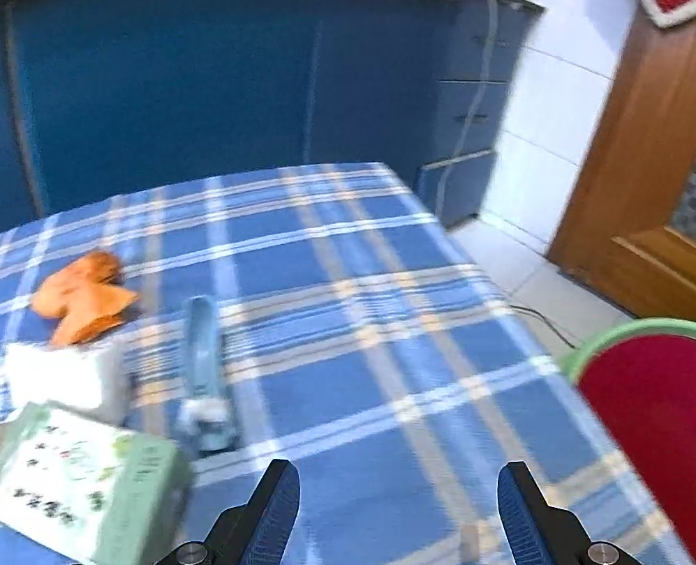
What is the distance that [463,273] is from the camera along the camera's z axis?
0.276m

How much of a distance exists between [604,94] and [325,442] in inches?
49.30

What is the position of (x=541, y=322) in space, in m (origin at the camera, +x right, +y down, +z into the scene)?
(0.523, 0.098, 1.086)

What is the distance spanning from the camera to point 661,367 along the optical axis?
11.97 inches

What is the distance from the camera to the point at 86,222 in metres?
0.311

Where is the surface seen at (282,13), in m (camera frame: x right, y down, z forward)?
(-0.114, -0.425, 0.576)

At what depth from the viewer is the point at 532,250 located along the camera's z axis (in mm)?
1363

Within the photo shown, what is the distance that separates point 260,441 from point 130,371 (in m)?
0.082

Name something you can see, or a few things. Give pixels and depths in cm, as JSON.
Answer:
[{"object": "orange wrapper", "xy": [88, 296], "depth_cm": 21.3}, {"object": "checked desk", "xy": [384, 314], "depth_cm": 24.0}, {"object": "pale blue packet", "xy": [206, 370], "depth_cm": 19.7}, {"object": "red basin", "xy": [692, 439], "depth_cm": 30.4}, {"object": "white tissue wad", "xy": [67, 373], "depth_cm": 16.2}, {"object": "green carton", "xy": [84, 488], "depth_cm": 12.3}]

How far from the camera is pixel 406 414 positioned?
0.617ft

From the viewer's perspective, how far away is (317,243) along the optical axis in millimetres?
292

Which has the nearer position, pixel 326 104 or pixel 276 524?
pixel 276 524

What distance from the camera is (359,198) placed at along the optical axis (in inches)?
13.67

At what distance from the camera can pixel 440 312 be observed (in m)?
0.244

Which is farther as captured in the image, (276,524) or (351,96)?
(351,96)

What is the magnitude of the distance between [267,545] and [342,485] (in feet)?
0.270

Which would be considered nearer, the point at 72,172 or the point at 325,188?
the point at 325,188

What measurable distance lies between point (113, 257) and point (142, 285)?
2.7 cm
